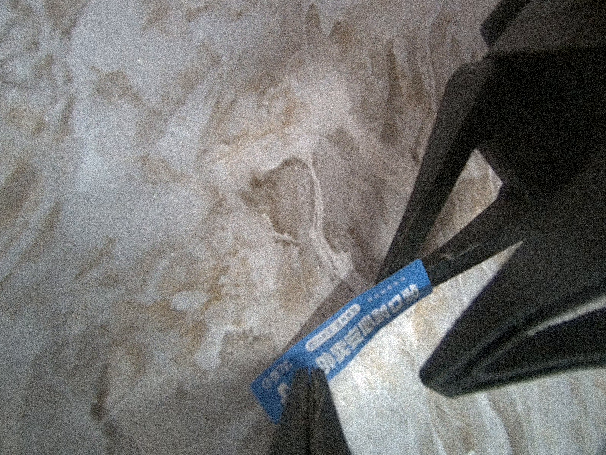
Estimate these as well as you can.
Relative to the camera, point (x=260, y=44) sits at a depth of 14 cm.
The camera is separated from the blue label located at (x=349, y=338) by 10 cm.
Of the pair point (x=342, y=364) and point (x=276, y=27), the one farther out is point (x=276, y=27).
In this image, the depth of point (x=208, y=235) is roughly 11 cm.
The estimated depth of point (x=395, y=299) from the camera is 10 cm.
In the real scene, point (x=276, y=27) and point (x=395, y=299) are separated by 14 cm, point to point.
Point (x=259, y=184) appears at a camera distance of 12 cm.
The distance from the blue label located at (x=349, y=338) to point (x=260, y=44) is 14 cm.
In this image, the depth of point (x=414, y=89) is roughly 15 cm.
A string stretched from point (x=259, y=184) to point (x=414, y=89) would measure 11 cm.
